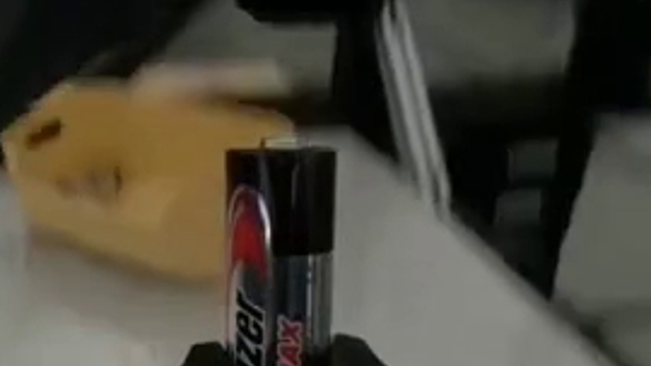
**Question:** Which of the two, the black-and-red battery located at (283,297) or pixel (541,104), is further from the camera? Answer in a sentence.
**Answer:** Between the black-and-red battery located at (283,297) and pixel (541,104), the object deeper in the scene is pixel (541,104).

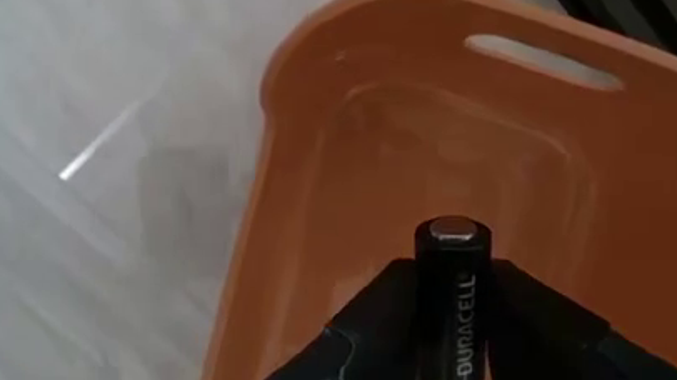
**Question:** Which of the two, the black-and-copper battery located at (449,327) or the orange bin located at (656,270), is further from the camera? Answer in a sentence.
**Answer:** Between the black-and-copper battery located at (449,327) and the orange bin located at (656,270), the object deeper in the scene is the orange bin.

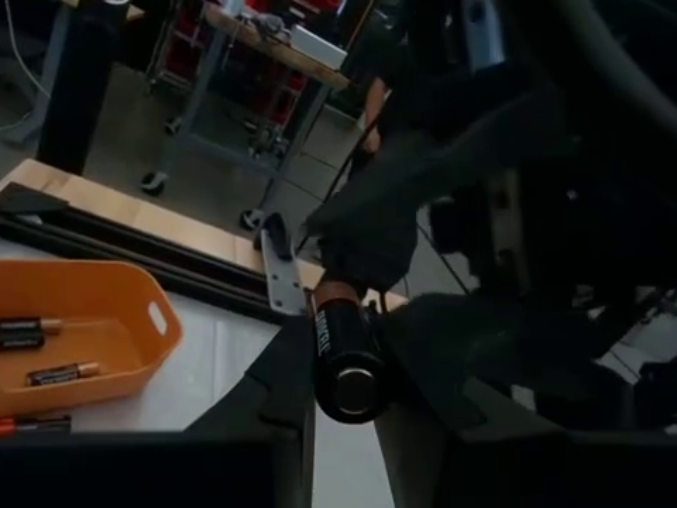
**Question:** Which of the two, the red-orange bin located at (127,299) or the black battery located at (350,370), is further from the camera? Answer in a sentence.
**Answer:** Between the red-orange bin located at (127,299) and the black battery located at (350,370), the object deeper in the scene is the red-orange bin.

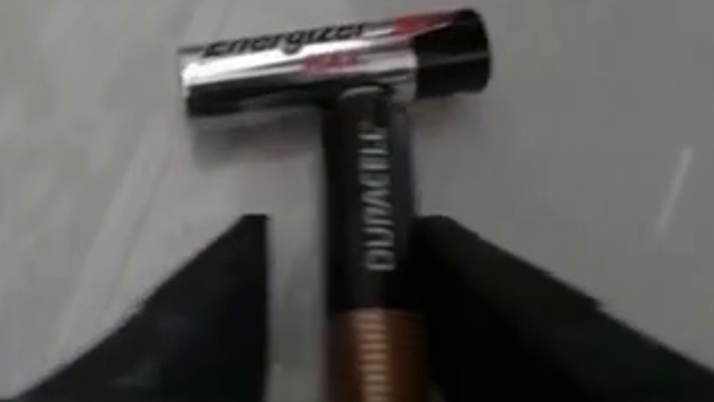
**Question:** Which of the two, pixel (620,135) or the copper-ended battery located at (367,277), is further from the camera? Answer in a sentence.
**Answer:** Between pixel (620,135) and the copper-ended battery located at (367,277), the object deeper in the scene is pixel (620,135).

